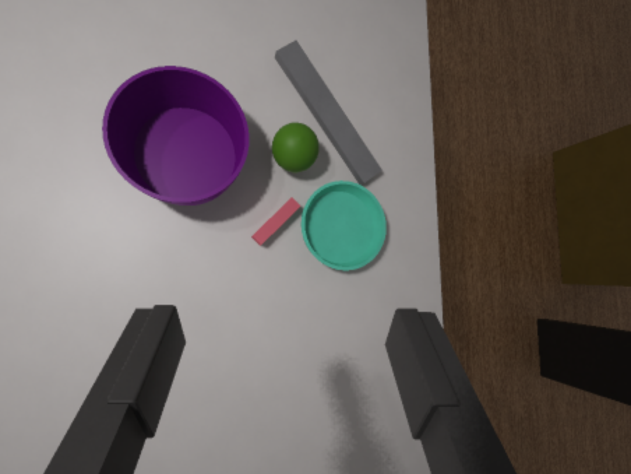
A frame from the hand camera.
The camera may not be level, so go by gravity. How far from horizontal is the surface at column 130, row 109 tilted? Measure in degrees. 81
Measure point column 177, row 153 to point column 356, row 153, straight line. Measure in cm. 22.3
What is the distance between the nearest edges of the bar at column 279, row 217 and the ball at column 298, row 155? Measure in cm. 2.9
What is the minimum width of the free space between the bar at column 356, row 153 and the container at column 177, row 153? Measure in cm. 10.3
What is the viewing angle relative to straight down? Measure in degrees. 18
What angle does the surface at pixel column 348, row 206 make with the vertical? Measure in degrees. 90
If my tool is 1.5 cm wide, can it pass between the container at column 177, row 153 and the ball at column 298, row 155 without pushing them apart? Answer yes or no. yes
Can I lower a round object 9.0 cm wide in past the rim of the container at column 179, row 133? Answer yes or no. yes
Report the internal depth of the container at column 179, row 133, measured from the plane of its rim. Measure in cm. 5.8
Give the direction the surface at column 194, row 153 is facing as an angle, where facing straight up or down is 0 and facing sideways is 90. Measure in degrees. 0
